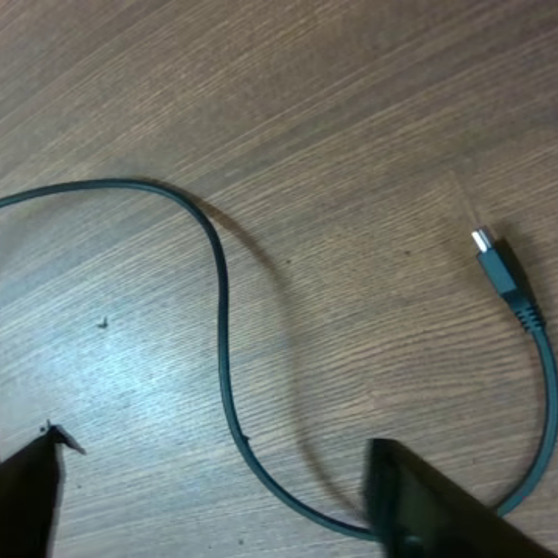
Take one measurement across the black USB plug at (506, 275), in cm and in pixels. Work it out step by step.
Real size ~ 5.2 cm
Endpoints: (480, 228), (537, 330)
Apparent size = sqrt((537 - 480)**2 + (330 - 228)**2) = 117 px
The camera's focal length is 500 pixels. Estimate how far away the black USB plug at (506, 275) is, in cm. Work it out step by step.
Distance = focal length * real size / apparent size = 500 * 5.2 / 117 = 22.2 cm
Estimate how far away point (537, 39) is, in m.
0.23
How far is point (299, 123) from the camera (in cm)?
28.0
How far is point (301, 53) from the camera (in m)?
0.28
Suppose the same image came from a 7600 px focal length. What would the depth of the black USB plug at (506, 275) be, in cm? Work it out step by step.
Distance = focal length * real size / apparent size = 7600 * 5.2 / 117 = 337.8 cm
